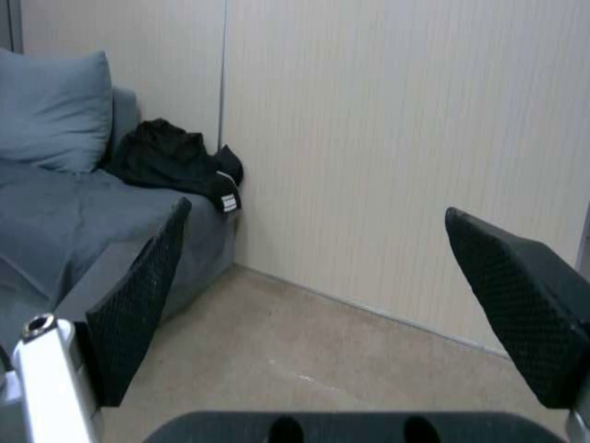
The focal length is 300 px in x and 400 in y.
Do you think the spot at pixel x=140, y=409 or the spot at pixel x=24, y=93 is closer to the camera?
The spot at pixel x=140, y=409.
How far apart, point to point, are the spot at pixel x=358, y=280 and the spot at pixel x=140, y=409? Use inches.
Approx. 31 inches.
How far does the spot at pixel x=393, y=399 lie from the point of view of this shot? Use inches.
Approx. 32 inches.
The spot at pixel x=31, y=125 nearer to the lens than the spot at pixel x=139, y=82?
Yes.
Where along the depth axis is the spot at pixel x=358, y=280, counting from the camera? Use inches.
Approx. 47 inches.
